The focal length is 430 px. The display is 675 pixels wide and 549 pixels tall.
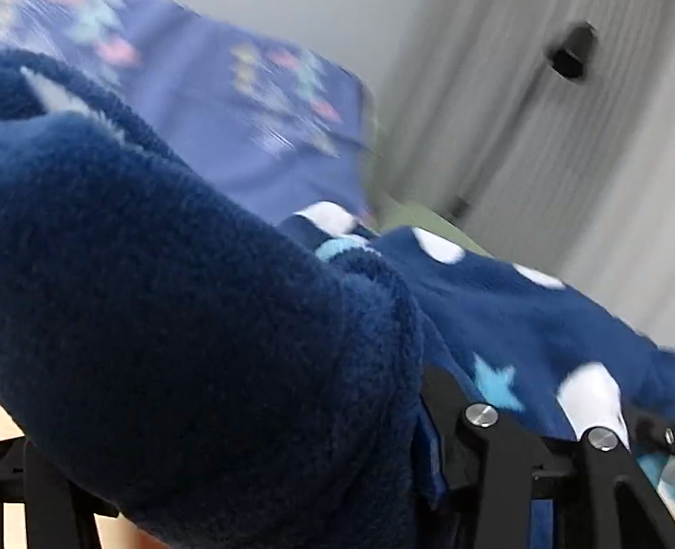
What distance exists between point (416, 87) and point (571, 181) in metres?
0.66

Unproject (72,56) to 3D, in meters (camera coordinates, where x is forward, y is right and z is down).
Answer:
(0.634, -0.498, -0.409)

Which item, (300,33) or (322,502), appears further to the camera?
(300,33)

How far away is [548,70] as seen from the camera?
110.0 centimetres

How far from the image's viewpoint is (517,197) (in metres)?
1.21

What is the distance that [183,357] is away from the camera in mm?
63

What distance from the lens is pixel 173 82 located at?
804 mm

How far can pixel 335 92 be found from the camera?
1132 millimetres

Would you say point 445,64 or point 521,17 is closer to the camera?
point 521,17

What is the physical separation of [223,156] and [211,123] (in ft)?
0.26

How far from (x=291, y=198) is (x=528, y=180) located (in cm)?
70.6

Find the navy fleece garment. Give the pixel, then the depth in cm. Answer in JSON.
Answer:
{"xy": [159, 301], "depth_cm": 6.0}

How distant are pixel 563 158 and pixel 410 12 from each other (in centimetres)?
74.7

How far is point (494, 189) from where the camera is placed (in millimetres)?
1258

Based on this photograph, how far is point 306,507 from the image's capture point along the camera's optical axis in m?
0.08

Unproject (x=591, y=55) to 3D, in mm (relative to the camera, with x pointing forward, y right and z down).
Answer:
(898, 698, -543)

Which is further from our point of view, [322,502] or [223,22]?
[223,22]

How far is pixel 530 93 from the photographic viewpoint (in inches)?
45.52
